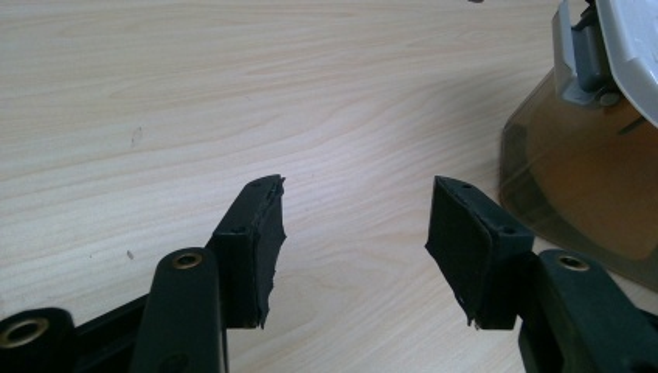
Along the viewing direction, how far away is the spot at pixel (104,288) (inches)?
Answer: About 6.9 in
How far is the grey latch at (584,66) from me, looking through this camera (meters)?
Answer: About 0.207 m
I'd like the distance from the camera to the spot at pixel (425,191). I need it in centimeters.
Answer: About 26.3 cm
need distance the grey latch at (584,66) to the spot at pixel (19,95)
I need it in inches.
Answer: About 14.1 in
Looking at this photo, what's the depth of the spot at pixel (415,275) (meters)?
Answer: About 0.224 m
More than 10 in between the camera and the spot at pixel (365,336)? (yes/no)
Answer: No
